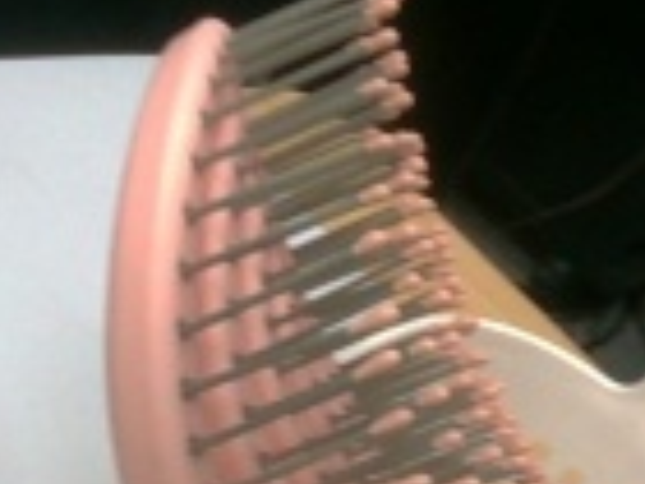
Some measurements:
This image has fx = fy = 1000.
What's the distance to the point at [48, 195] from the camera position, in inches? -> 13.2 inches, roughly.
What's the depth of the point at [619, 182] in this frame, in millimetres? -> Maybe 1481 millimetres.
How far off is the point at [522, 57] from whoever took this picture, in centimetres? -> It's 143.5 centimetres away.
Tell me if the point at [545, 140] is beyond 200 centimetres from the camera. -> no
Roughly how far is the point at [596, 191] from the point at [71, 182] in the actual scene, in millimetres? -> About 1251 millimetres, straight-line.
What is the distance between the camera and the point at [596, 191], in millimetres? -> I'd estimate 1501 millimetres.
